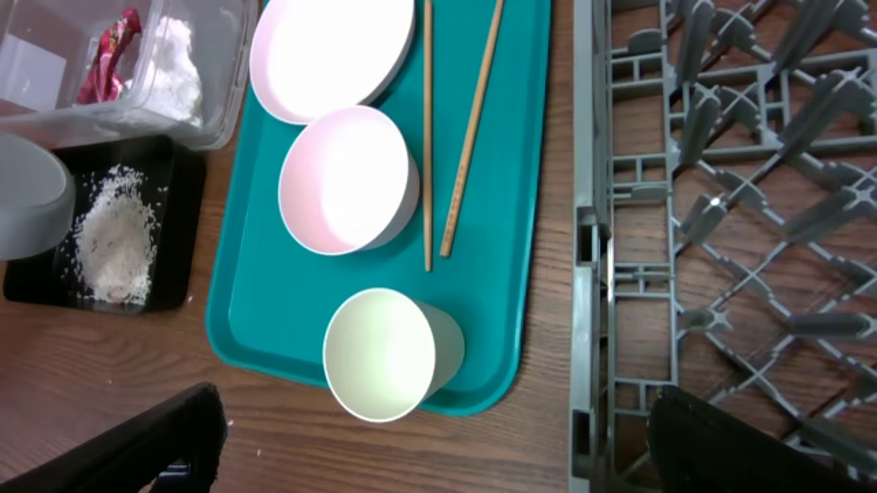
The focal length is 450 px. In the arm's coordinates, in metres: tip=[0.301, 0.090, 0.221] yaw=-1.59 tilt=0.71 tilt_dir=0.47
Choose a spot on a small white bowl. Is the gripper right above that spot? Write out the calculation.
Small white bowl: pixel (330, 43)
Where the gripper would land: (562, 352)
Gap right in the image: about -0.206 m
Gap up in the image: about 0.289 m
Image right, in the arm's axes = (cos(yaw), sin(yaw)) = (cos(-1.59), sin(-1.59)) = (-0.019, -1.000)
Image up, in the arm's axes = (-sin(yaw), cos(yaw)) = (1.000, -0.019)
Move = gap right * image right + gap up * image up = -0.206 * (-0.019, -1.000) + 0.289 * (1.000, -0.019) = (0.293, 0.201) m
New position = tip + move = (0.301, 0.090) + (0.293, 0.201) = (0.594, 0.291) m
Distance to move = sqrt(0.293^2 + 0.201^2) = 0.355 m
Lined up (within 0.02 m)? 0.355 >= 0.02, so no
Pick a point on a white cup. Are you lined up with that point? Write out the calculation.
White cup: pixel (393, 347)
Where the gripper would land: (562, 352)
Gap right in the image: about -0.097 m
Gap up in the image: about 0.004 m
Image right, in the arm's axes = (cos(yaw), sin(yaw)) = (cos(-1.59), sin(-1.59)) = (-0.019, -1.000)
Image up, in the arm's axes = (-sin(yaw), cos(yaw)) = (1.000, -0.019)
Move = gap right * image right + gap up * image up = -0.097 * (-0.019, -1.000) + 0.004 * (1.000, -0.019) = (0.006, 0.097) m
New position = tip + move = (0.301, 0.090) + (0.006, 0.097) = (0.307, 0.187) m
Distance to move = sqrt(0.006^2 + 0.097^2) = 0.097 m
Lined up (within 0.02 m)? 0.097 >= 0.02, so no
